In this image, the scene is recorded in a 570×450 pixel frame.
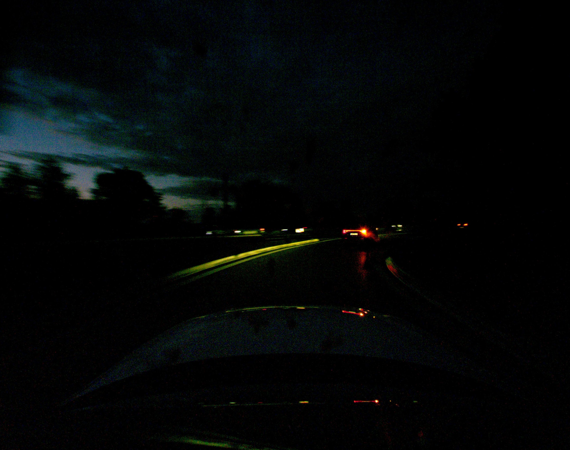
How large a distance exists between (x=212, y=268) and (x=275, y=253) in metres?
4.37

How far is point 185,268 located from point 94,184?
41.0 metres

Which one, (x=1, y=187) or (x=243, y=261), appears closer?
(x=243, y=261)

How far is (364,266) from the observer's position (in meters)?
7.88

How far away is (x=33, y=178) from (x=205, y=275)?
148 feet

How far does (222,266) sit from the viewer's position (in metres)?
7.77

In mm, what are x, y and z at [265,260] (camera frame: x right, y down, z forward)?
(-977, 1559, 9053)

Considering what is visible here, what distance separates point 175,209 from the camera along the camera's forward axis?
49101mm

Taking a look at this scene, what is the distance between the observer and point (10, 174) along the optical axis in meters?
30.6

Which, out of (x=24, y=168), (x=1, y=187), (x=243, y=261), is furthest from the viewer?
(x=24, y=168)

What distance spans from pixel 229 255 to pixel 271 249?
3.65 metres

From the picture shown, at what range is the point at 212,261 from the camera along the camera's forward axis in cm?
816

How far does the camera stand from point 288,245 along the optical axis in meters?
14.8

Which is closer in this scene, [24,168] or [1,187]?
[1,187]

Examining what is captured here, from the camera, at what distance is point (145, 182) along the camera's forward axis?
1513 inches

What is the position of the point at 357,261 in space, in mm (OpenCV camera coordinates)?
(2878, 1572, 8912)

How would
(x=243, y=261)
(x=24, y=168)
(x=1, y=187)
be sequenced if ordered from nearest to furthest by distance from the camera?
(x=243, y=261) < (x=1, y=187) < (x=24, y=168)

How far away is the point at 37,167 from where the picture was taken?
32.6 m

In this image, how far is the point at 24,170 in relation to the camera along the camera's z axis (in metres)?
32.6

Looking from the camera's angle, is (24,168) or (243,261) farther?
(24,168)

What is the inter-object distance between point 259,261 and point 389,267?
196 inches

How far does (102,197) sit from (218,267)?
1604 inches

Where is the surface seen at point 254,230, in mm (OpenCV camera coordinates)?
(-5324, 1023, 32544)
